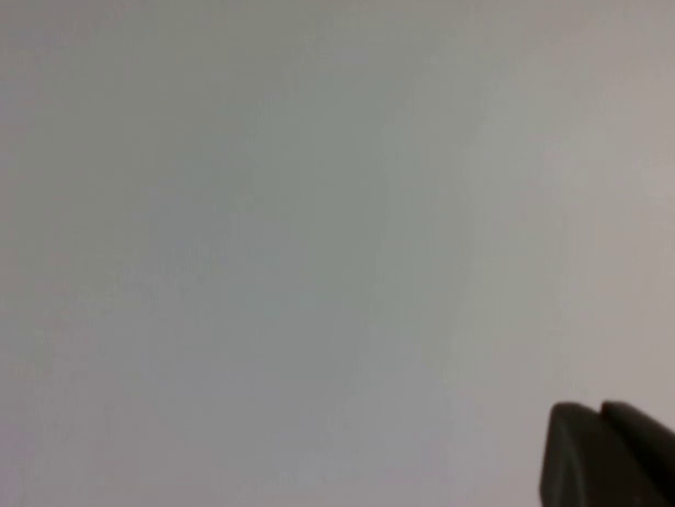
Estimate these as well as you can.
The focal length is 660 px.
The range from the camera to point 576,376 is 36.7cm.
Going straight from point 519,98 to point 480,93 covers 2.2cm.
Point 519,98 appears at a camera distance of 36.1cm.
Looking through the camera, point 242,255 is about 34.8cm away.
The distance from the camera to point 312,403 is 35.2cm.
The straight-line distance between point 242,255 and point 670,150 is 23.8cm.
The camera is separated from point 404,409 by 35.7cm.
